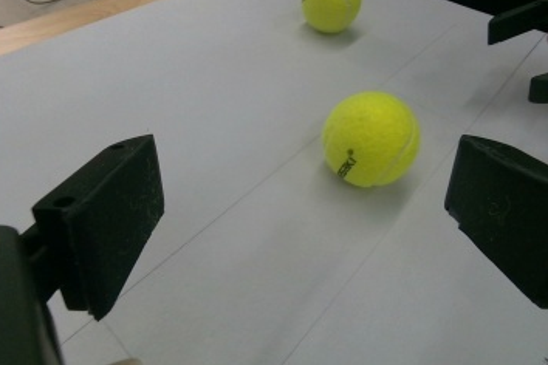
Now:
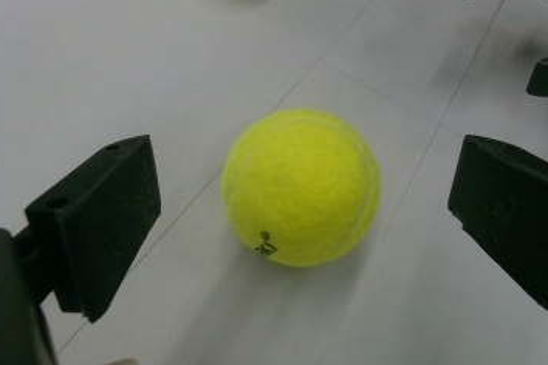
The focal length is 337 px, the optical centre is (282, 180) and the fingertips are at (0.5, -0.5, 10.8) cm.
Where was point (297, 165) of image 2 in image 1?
[372, 112]
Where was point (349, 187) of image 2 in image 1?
[400, 127]
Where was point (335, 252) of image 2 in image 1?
[390, 168]
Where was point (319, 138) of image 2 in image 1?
[385, 100]
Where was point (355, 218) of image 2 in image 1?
[403, 146]
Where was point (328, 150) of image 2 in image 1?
[390, 107]
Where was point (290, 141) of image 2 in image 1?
[368, 101]
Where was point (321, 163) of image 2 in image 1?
[386, 112]
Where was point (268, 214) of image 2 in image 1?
[354, 137]
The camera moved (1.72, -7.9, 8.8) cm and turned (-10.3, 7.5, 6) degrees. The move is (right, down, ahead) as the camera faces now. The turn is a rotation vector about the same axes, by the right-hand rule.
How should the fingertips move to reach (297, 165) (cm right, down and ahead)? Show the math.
Match in image 1: (372, 112)
Lens distortion: small
Without the rotation = (372, 112) rotated by (10.3, -7.5, -6) degrees = (319, 41)
Shift in y = 41 - 165 = -124 px
Pixels from centre = 41 - 180 = -139 px
Depth = (focal length · move down - pixels from centre · move ahead) / shift = (337 · (-7.9) - (-139) · 8.8) / (-124) = (-2662.3 - (-1223.2)) / (-124) = -1439.1 / (-124) = 11.6 cm
Right of the camera = (x - centre x) · depth / focal length = (297 - 282) · 11.6 / 337 = 0.5 cm
Down from the camera = (y - centre y) · depth / focal length = (165 - 180) · 11.6 / 337 = -0.5 cm
From the fingertips = (right, down, depth) - fingertips = (0.5, -0.5, 11.6) - (0.5, -0.5, 10.8) = (0.0, 0.0, 0.8) cm
Between the fingers? maybe
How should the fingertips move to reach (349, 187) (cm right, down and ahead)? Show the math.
Match in image 1: (400, 127)
Lens distortion: small
Without the rotation = (400, 127) rotated by (10.3, -7.5, -6) degrees = (347, 55)
Shift in y = 55 - 187 = -132 px
Pixels from centre = 55 - 180 = -125 px
Depth = (focal length · move down - pixels from centre · move ahead) / shift = (337 · (-7.9) - (-125) · 8.8) / (-132) = (-2662.3 - (-1100)) / (-132) = -1562.3 / (-132) = 11.8 cm
Right of the camera = (x - centre x) · depth / focal length = (349 - 282) · 11.8 / 337 = 2.3 cm
Down from the camera = (y - centre y) · depth / focal length = (187 - 180) · 11.8 / 337 = 0.2 cm
From the fingertips = (right, down, depth) - fingertips = (2.3, 0.2, 11.8) - (0.5, -0.5, 10.8) = (1.8, 0.7, 1.0) cm
Between the fingers? maybe
